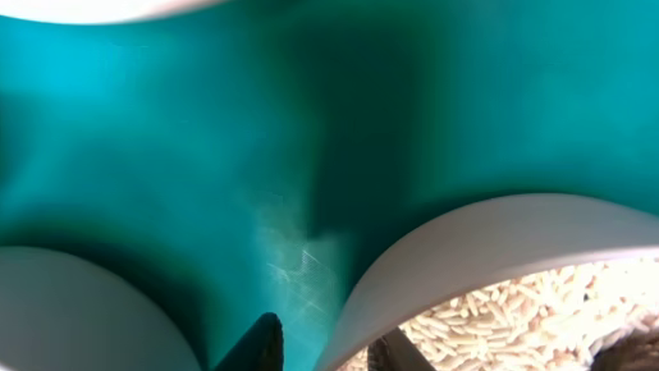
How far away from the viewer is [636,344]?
0.10 m

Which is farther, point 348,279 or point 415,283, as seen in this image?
point 348,279

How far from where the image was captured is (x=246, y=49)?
98 millimetres

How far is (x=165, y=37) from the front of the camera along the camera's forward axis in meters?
0.10

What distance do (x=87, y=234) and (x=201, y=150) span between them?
0.154ft

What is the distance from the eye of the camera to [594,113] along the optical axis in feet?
0.31

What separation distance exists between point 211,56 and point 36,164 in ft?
0.20

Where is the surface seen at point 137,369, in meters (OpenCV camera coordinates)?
(-0.047, 0.045, 0.100)

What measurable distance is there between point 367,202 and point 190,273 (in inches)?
2.28

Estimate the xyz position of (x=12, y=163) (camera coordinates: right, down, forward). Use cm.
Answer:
(-9.0, -0.6, 11.5)

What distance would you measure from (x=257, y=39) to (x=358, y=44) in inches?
0.93

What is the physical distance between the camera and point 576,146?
99 millimetres

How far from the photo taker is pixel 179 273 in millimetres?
124

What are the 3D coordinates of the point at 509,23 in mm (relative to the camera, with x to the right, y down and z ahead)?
(39, -35, 90)

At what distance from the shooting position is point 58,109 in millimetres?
107

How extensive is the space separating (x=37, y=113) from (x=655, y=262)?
156 millimetres

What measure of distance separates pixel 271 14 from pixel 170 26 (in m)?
0.03

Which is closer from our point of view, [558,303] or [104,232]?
[558,303]

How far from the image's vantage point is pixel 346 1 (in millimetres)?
92

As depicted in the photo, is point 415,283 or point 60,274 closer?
point 415,283

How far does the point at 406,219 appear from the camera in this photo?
11.0cm
